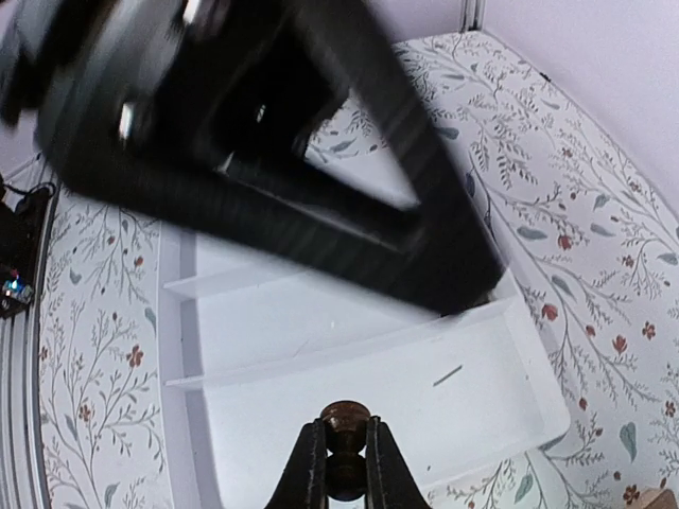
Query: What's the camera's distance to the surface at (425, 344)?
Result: Approx. 25.6 centimeters.
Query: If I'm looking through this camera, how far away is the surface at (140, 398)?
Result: Approx. 25.1 centimeters.
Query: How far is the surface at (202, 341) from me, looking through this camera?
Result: Approx. 27.2 centimeters.
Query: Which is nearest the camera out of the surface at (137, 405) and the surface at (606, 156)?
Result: The surface at (137, 405).
